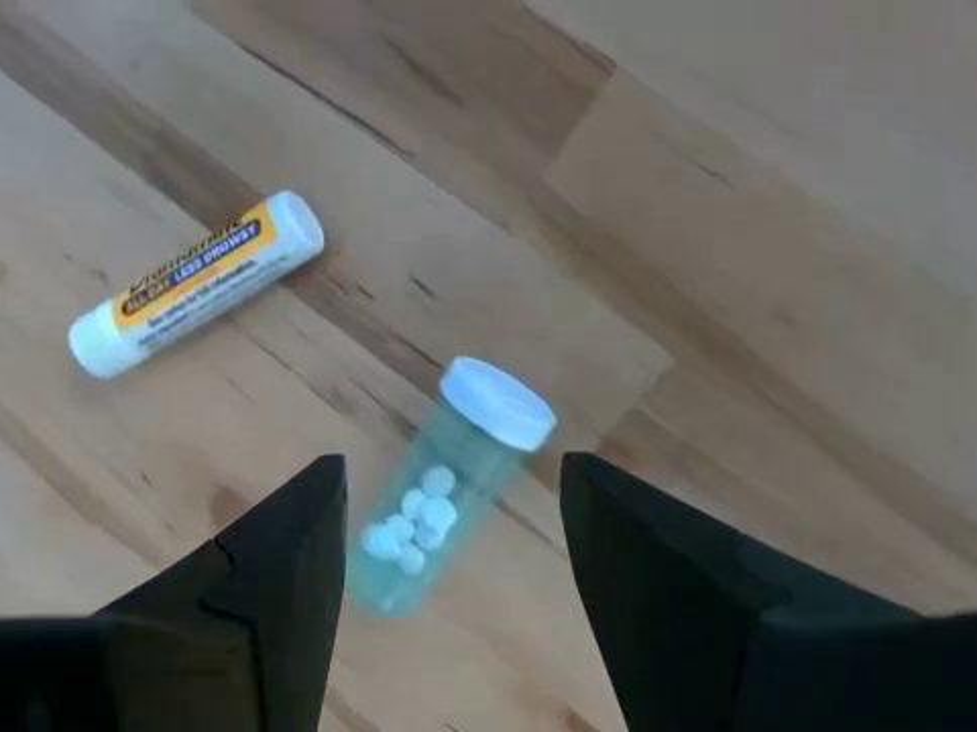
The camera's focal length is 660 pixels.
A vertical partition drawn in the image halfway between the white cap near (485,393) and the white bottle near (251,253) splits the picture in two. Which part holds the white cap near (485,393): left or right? right
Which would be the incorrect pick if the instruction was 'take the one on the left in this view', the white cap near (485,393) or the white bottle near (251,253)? the white cap
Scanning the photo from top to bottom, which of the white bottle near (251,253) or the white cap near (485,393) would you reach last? the white cap
